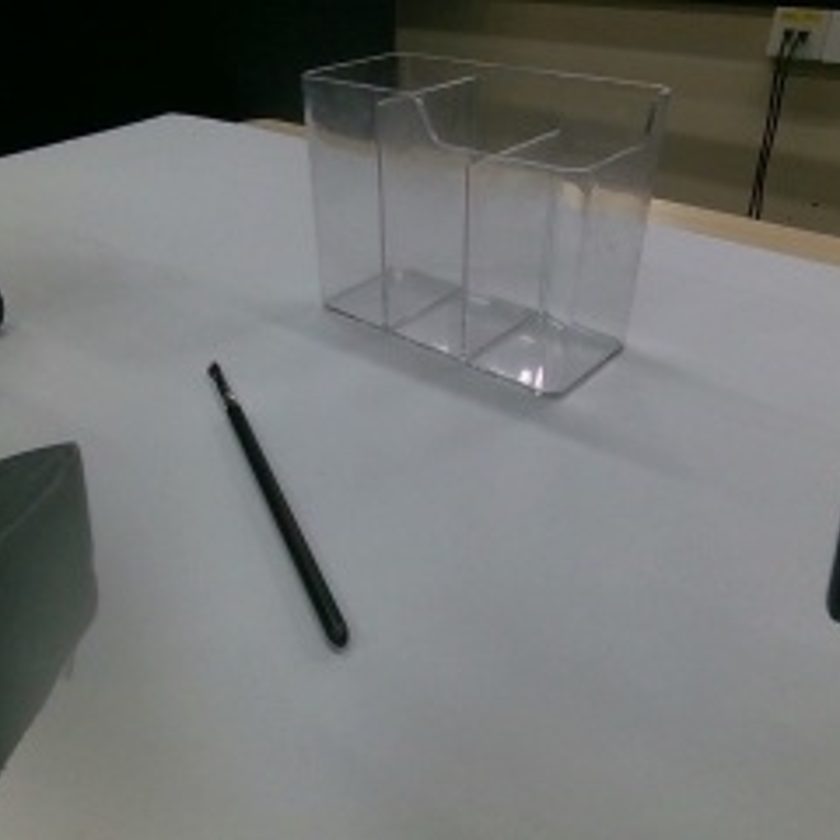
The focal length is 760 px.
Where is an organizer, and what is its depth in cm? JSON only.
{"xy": [481, 162], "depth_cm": 25.2}
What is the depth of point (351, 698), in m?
0.181
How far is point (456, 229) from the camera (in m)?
0.273
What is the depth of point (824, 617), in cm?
19.6
